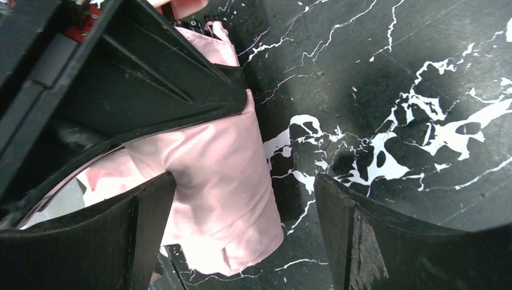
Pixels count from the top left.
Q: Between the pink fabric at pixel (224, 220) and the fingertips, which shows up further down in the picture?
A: the pink fabric at pixel (224, 220)
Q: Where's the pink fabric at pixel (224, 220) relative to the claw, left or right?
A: left
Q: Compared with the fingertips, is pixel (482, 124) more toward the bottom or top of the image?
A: top
